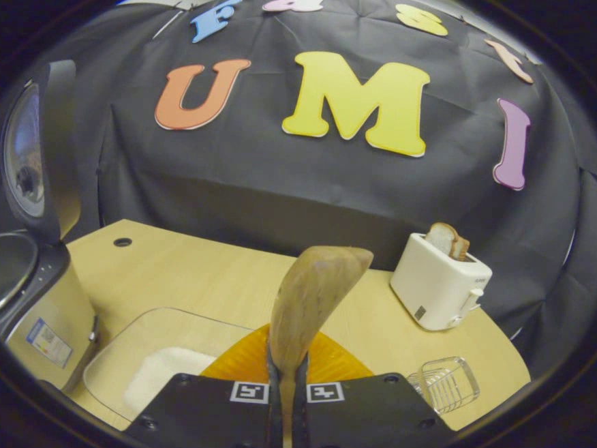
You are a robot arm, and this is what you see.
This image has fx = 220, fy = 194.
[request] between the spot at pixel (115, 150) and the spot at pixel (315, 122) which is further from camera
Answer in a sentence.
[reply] Of the spot at pixel (115, 150) and the spot at pixel (315, 122), the more distant from the viewpoint is the spot at pixel (115, 150).
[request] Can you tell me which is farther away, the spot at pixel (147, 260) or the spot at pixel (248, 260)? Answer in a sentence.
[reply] Comparing the spot at pixel (147, 260) with the spot at pixel (248, 260), the object at greater depth is the spot at pixel (248, 260).
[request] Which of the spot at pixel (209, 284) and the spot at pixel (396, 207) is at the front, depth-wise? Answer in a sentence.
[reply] Between the spot at pixel (396, 207) and the spot at pixel (209, 284), the nearer to the camera turns out to be the spot at pixel (209, 284).
